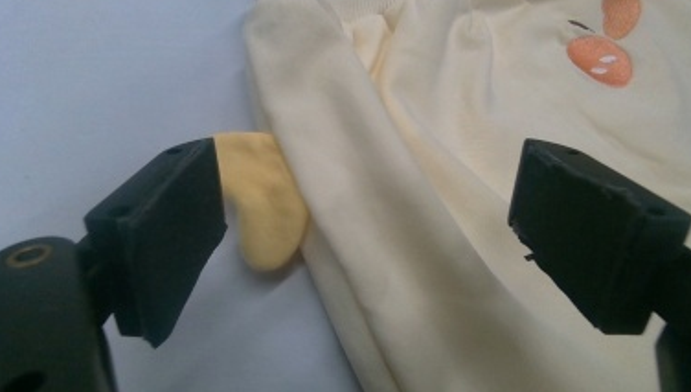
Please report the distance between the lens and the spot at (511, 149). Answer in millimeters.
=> Close to 157 mm.
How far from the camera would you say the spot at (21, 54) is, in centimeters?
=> About 15 cm.
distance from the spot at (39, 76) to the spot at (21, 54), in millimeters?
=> Close to 13 mm.
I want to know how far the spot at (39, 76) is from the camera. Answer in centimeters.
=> I'd estimate 15 cm.
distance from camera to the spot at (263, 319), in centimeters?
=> That's 13 cm.
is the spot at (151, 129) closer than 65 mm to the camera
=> No.
